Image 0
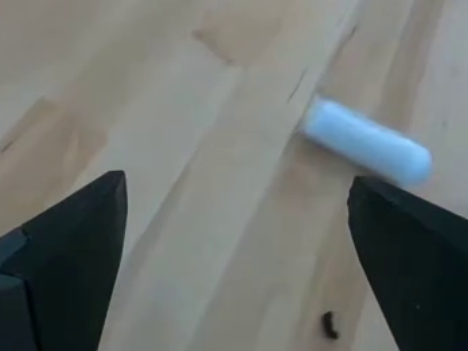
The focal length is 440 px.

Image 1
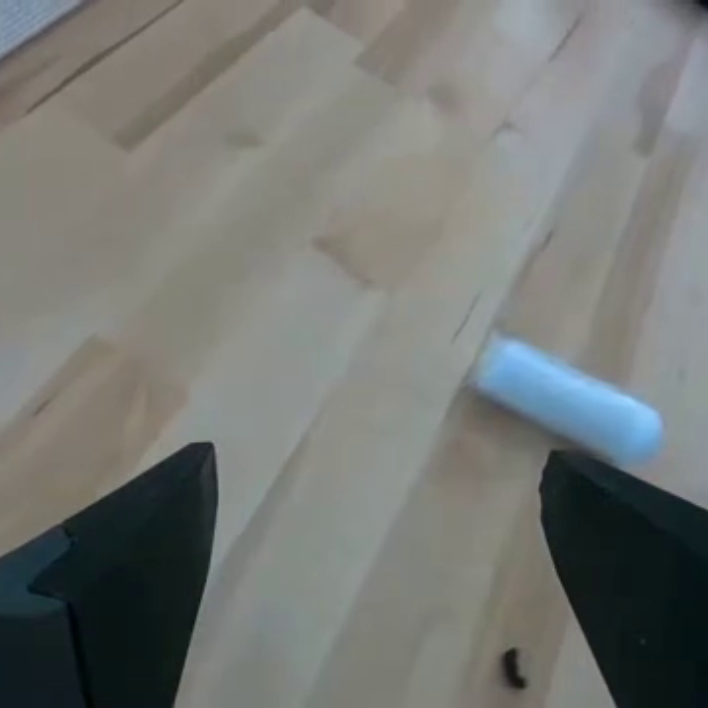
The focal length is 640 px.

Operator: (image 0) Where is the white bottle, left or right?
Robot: right
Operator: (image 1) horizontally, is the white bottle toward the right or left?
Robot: right
